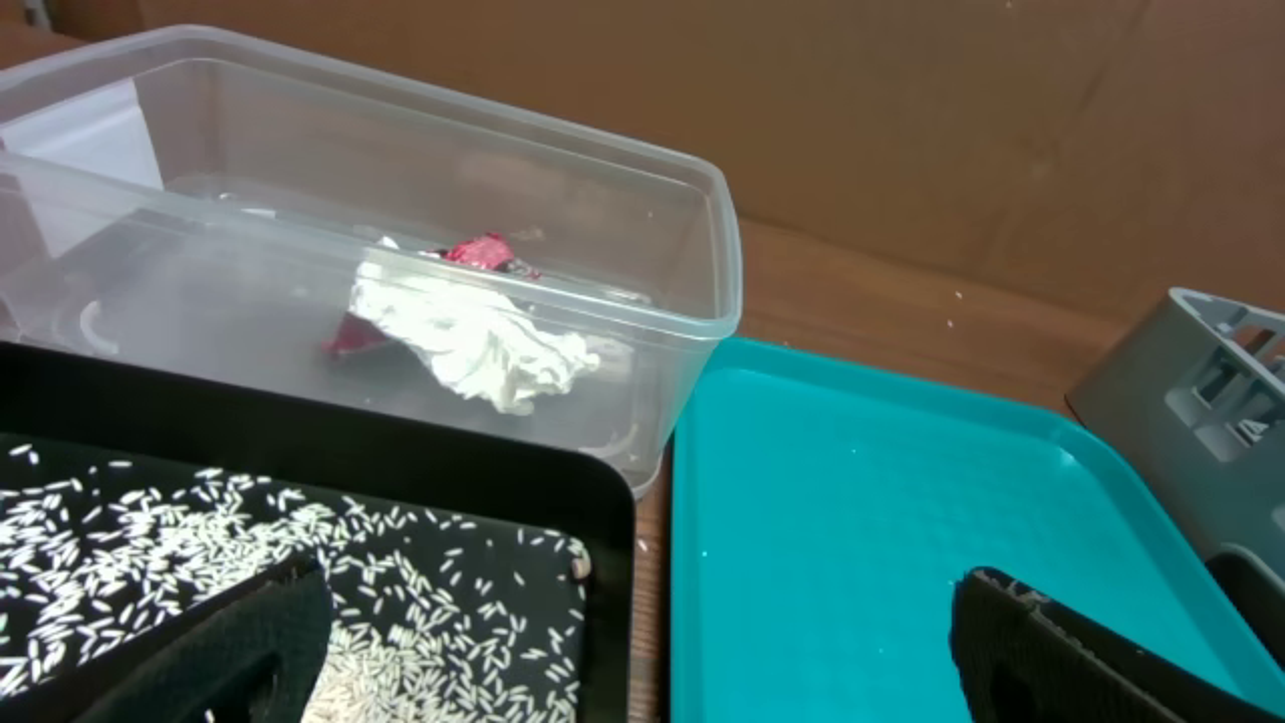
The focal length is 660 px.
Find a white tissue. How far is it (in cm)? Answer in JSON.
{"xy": [502, 362], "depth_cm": 27.1}
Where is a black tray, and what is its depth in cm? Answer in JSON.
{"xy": [131, 410], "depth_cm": 25.0}
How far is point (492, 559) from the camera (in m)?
0.265
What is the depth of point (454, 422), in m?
0.294
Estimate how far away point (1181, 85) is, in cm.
51.5
